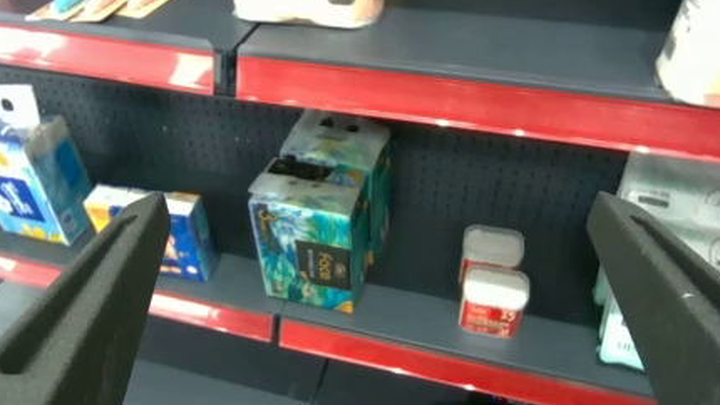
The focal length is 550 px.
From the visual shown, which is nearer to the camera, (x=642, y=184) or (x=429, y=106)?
(x=429, y=106)

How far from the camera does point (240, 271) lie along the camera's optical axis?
2.656 feet

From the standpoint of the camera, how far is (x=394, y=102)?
1.611 ft

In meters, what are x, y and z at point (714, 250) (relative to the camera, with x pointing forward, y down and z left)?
(0.704, 0.061, -0.448)

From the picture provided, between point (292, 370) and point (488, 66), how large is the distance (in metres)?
0.758

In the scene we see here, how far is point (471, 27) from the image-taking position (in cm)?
55.0

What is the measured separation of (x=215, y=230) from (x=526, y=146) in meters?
0.495

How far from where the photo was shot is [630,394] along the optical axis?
2.196 ft

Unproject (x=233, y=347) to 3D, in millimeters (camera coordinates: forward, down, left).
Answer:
(1084, 294, 255)

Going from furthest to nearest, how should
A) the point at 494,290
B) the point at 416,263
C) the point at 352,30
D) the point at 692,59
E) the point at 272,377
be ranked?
the point at 272,377, the point at 416,263, the point at 494,290, the point at 352,30, the point at 692,59

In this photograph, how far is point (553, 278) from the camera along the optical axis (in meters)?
0.818

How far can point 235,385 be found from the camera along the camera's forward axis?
101.5cm

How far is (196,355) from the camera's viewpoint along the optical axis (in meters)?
1.064

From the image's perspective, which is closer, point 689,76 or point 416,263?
point 689,76

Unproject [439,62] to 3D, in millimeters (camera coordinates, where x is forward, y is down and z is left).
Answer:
(490, -122, -69)

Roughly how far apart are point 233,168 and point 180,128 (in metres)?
0.111

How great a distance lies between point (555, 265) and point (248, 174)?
520mm

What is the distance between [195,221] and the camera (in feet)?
2.416

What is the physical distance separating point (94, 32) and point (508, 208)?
2.020 ft

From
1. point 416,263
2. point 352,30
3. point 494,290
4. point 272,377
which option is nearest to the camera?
point 352,30

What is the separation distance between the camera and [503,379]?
69.6 cm

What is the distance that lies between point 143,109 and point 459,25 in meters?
0.595
